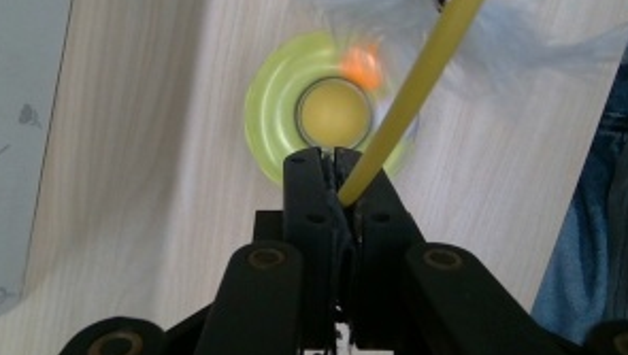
The distance from the camera to the spot at pixel column 256, row 18 is 26.6 cm.
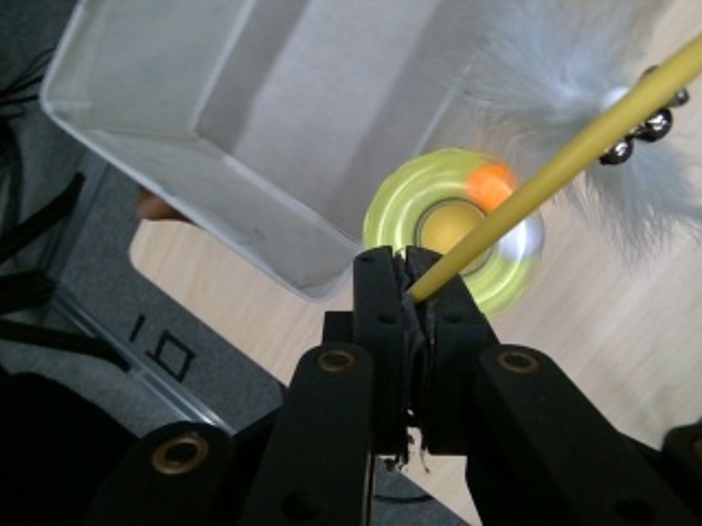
The distance from the camera to the box at column 222, row 121 is 52.6 cm.
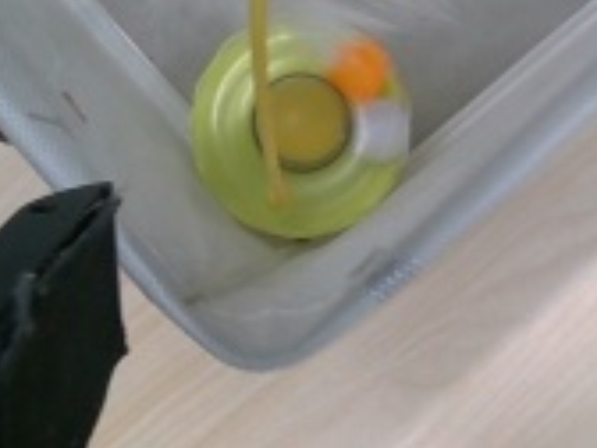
The distance from the camera to the spot at pixel column 104, row 232 is 9.5 cm.
